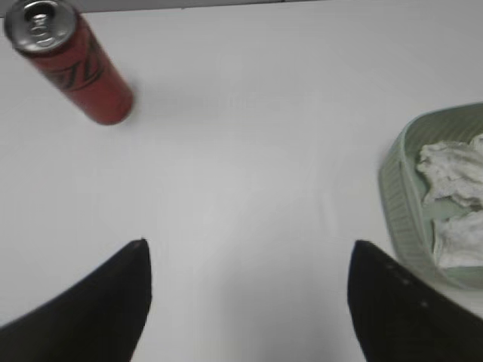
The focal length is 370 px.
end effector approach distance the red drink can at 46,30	17 centimeters
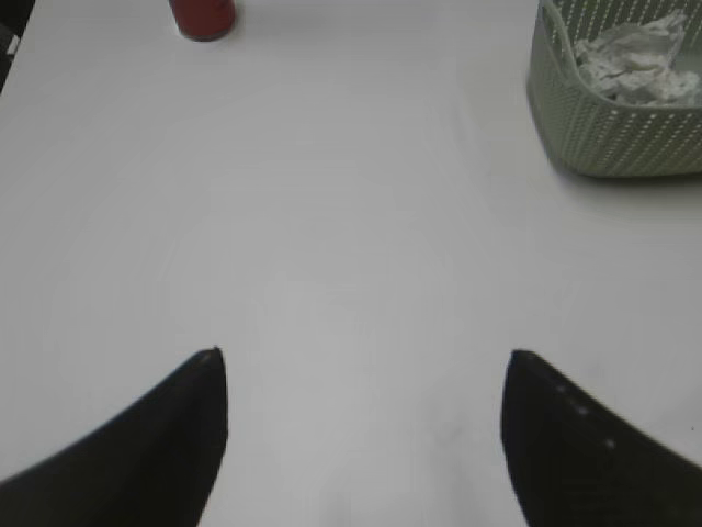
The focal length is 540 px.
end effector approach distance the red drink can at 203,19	39 centimeters
